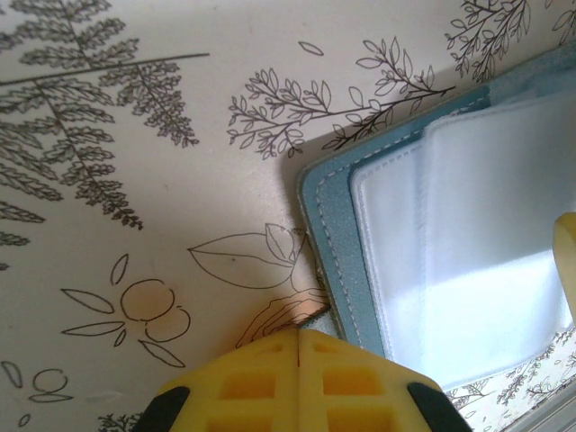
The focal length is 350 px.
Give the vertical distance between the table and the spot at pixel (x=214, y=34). 0 mm
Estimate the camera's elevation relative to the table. 70 mm
